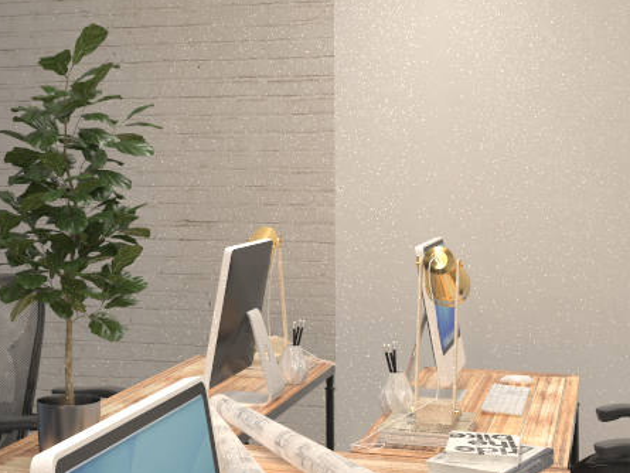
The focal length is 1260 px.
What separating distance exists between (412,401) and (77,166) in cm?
231

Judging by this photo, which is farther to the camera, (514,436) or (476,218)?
(476,218)

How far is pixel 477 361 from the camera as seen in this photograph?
512cm

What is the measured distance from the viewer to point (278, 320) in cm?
529

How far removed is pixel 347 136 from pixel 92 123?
3.71 feet

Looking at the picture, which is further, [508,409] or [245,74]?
[245,74]

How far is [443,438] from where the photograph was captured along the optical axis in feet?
11.0

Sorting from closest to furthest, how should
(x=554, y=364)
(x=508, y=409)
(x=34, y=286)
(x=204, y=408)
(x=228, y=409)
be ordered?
(x=204, y=408)
(x=34, y=286)
(x=228, y=409)
(x=508, y=409)
(x=554, y=364)

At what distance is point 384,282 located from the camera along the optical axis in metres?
5.18

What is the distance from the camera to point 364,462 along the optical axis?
125 inches

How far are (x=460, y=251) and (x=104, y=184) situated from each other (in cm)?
234

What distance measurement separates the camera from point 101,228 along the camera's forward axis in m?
3.09

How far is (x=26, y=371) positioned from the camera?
4272mm

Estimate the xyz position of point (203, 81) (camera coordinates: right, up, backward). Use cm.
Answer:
(-47, 66, -529)

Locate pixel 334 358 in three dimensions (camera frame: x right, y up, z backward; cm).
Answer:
(8, -50, -524)

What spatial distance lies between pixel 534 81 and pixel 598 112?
0.87 ft

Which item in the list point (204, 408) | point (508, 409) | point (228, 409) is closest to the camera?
point (204, 408)

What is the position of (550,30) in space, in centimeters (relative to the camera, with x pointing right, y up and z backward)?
(91, 80, -498)

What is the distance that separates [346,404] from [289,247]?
68 cm

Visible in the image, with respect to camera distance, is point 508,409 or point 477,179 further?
point 477,179

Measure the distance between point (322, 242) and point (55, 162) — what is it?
7.99 ft

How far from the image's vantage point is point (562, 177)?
16.4ft

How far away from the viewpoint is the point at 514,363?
509 centimetres
